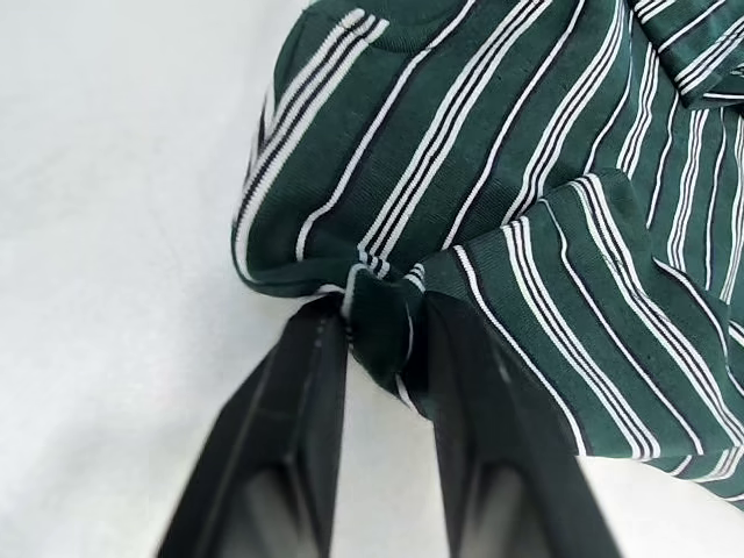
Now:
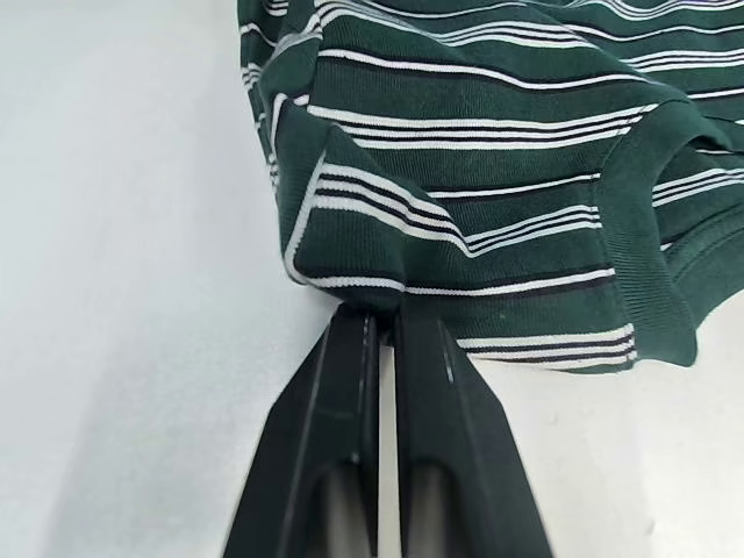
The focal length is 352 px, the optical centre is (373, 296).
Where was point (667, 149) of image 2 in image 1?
out of view
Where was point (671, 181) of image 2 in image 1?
out of view
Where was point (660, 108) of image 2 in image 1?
out of view
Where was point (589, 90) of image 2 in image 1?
out of view
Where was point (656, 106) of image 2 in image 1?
out of view
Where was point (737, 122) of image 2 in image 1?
out of view
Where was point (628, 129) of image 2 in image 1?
out of view
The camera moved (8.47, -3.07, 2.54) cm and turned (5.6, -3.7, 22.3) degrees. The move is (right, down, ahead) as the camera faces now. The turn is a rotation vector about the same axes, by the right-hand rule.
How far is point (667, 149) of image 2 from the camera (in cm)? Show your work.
In image 1: out of view, so can't triangulate
Depth by eye ≈ 13.6 cm
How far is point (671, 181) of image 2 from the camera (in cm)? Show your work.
In image 1: out of view, so can't triangulate
Depth by eye ≈ 13.4 cm
